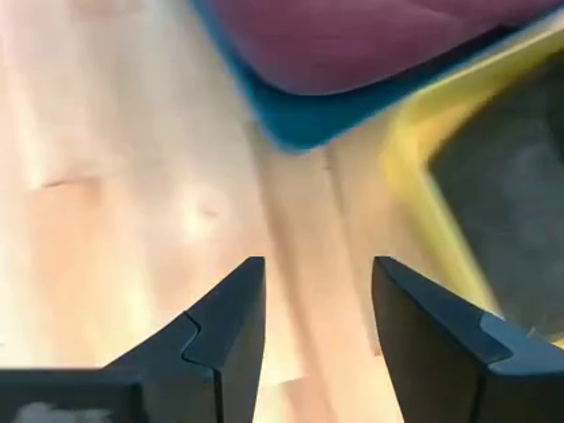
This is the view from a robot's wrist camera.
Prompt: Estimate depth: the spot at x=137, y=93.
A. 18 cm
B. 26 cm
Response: B

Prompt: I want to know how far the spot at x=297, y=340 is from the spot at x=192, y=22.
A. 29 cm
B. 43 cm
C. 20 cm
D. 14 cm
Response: C

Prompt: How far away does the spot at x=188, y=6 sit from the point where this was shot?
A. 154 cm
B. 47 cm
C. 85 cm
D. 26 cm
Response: D

